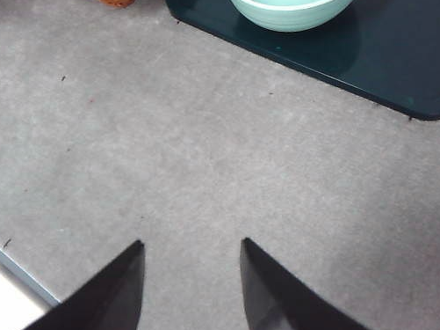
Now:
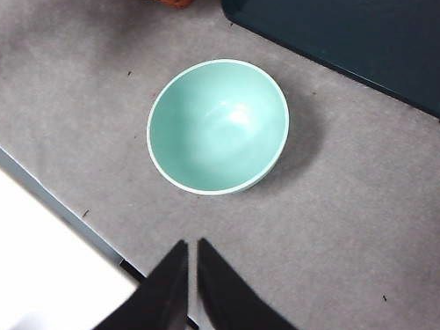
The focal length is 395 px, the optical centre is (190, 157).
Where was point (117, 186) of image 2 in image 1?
[46, 208]
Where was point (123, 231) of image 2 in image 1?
[52, 263]
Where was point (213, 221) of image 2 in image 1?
[160, 244]
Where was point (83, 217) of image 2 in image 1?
[5, 248]
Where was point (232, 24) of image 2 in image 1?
[178, 22]
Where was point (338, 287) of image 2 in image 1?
hidden
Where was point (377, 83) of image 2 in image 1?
[338, 79]
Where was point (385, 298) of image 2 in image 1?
hidden
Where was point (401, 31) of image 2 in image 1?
[361, 23]
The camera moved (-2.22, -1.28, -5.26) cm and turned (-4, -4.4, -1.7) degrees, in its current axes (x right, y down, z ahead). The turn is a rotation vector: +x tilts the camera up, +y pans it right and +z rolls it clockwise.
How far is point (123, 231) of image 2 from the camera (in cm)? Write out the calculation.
Same point in image 1: (52, 263)
Lens distortion: small
With the camera's turn undone = (52, 263) rotated by (4, 4.4, 1.7) degrees = (85, 228)
Shift in x = 85 - 123 = -38 px
Pixels from centre = 85 - 190 = -105 px
Depth = (focal length · move right - pixels from centre · move ahead) / shift = (395 · (-2.22) - (-105) · (-5.26)) / (-38) = (-876.9 - 552.3) / (-38) = -1429.2 / (-38) = 37.6 cm
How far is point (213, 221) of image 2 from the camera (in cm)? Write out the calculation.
Same point in image 1: (160, 244)
Lens distortion: small
With the camera's turn undone = (160, 244) rotated by (4, 4.4, 1.7) degrees = (188, 215)
Shift in x = 188 - 213 = -25 px
Pixels from centre = 188 - 190 = -2 px
Depth = (focal length · move right - pixels from centre · move ahead) / shift = (395 · (-2.22) - (-2) · (-5.26)) / (-25) = (-876.9 - 10.52) / (-25) = -887.42 / (-25) = 35.5 cm
